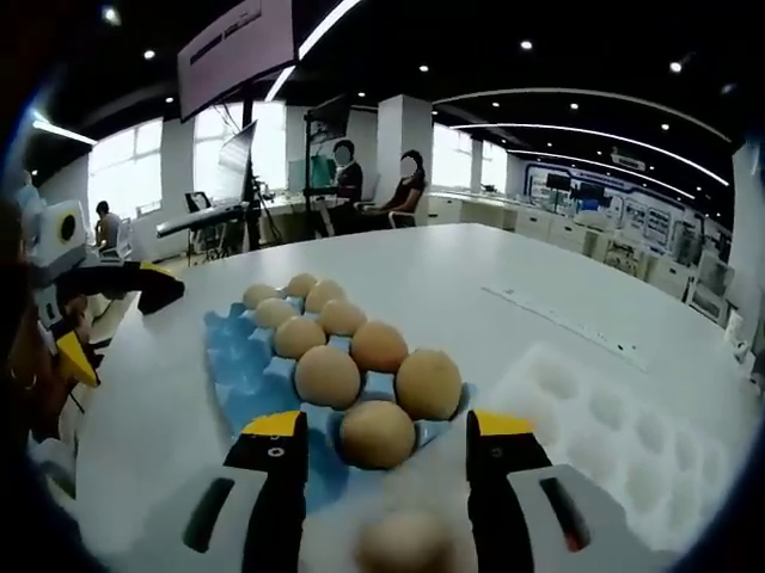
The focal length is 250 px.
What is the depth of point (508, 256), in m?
0.581
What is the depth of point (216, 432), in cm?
13.6
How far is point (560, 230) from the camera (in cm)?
199.5
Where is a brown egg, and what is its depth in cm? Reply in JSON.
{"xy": [328, 379], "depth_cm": 13.7}
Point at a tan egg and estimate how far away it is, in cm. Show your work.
Location: (428, 381)
Edges: (395, 382), (460, 386)
Apparent size = sqrt((460 - 395)**2 + (386 - 382)**2) = 65 px
Actual size ~ 4.0 cm
Distance = focal length * actual size / apparent size = 250 * 4.0 / 65 = 15.4 cm
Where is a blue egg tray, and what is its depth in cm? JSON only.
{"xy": [251, 376], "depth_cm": 16.1}
